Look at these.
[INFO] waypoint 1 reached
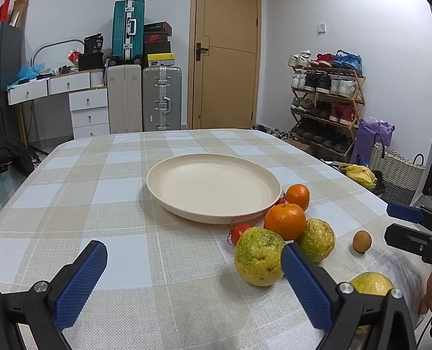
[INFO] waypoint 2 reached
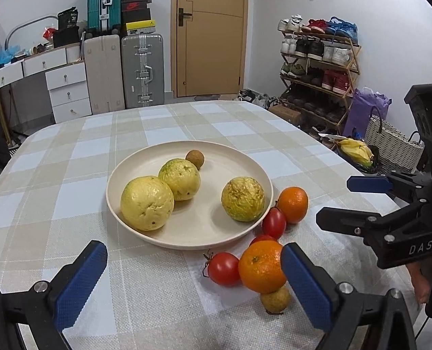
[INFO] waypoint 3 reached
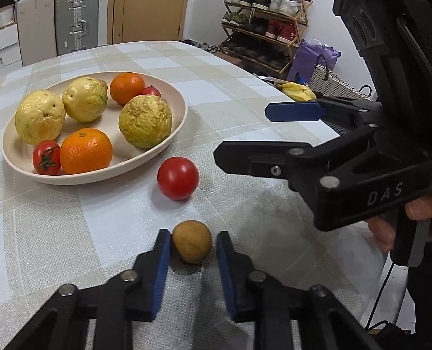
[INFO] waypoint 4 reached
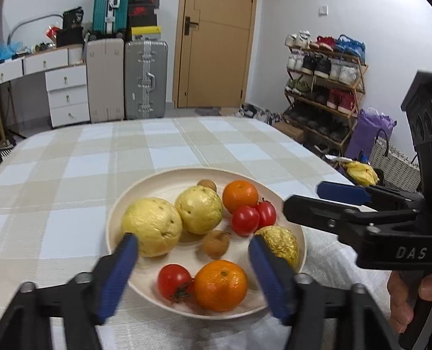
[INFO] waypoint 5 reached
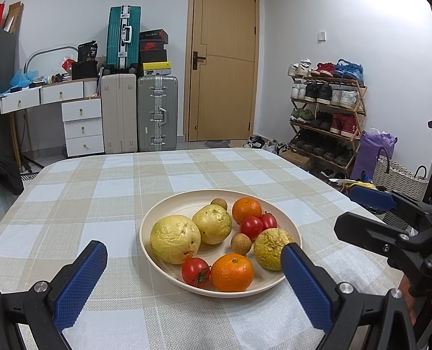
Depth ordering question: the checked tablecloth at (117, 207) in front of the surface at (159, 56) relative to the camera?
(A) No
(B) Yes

B

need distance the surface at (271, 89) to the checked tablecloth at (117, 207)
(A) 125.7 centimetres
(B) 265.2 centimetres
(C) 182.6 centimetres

B

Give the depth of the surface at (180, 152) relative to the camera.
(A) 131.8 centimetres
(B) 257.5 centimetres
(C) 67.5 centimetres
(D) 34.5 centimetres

C

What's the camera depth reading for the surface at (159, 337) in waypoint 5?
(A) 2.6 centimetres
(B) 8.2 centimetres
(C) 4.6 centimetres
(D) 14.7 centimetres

D

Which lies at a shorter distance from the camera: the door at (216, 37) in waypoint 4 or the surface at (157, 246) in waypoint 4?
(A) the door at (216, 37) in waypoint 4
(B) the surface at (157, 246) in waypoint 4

B

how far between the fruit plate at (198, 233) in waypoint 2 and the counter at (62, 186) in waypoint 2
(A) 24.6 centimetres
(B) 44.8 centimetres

A

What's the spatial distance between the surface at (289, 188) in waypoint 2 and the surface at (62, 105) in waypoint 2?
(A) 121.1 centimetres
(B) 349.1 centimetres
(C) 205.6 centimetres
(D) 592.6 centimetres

C

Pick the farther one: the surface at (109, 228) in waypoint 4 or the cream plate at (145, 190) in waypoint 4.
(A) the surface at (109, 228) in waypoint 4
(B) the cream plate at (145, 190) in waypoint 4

B

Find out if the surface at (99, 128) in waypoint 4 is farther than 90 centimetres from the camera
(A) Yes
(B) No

B

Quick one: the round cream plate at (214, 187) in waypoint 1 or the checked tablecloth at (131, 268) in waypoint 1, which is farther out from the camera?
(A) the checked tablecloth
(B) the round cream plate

B

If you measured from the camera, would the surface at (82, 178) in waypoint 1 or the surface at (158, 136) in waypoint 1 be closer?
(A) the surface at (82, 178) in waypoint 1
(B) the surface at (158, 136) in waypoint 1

A

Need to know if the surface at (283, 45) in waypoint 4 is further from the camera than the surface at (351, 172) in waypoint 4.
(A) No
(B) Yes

B

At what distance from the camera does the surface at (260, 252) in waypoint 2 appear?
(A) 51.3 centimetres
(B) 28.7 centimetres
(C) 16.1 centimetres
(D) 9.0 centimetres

C

